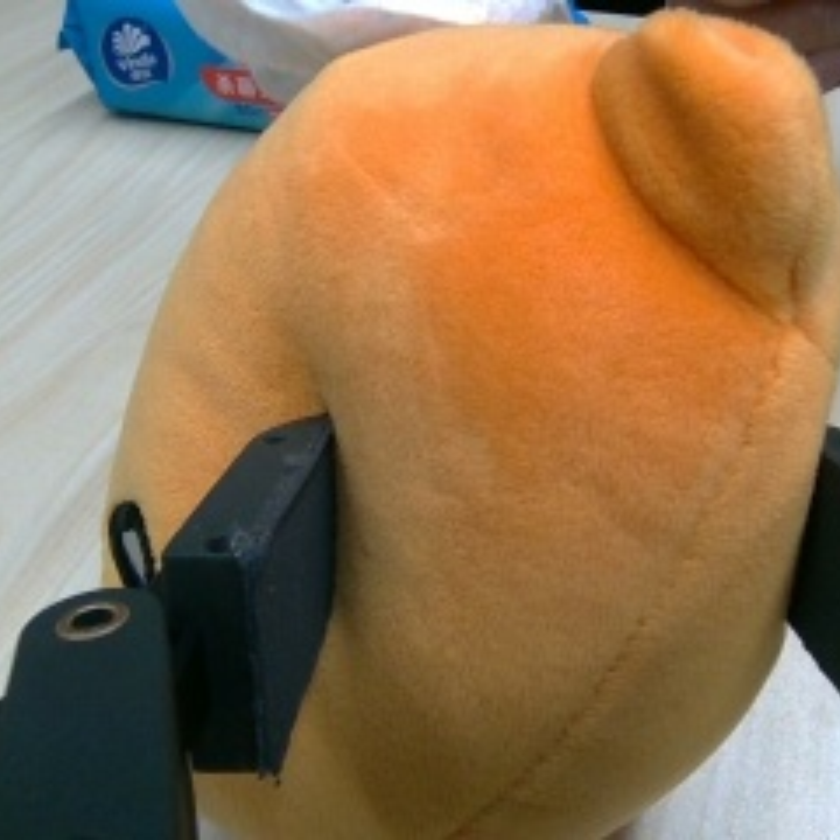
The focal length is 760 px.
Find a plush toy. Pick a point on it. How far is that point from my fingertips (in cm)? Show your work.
Where the fingertips would meet: pixel (551, 470), depth: about 11.4 cm
Plush toy: pixel (516, 267), depth: about 7.7 cm
Forward = object depth - fingertip depth = 7.7 - 11.4 = -3.7 cm
Right of the fingertips: about -0.7 cm
Down from the fingertips: about -2.3 cm
Distance = sqrt(forward^2 + right^2 + down^2) = sqrt((-3.7)^2 + (-0.7)^2 + (-2.3)^2) = 4.4 cm
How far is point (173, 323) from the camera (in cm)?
9.9
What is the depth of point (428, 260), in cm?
8.0
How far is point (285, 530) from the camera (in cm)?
7.2
